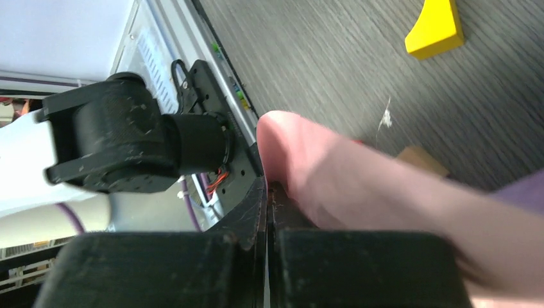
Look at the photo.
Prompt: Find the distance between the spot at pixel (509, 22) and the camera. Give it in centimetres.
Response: 14.4cm

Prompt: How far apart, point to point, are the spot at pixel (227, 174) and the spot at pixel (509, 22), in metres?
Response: 0.247m

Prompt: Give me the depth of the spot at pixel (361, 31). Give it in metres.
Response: 0.199m

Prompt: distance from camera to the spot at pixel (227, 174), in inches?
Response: 11.6in

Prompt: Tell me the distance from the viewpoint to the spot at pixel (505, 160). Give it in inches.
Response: 5.9in

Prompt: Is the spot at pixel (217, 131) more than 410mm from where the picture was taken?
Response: no

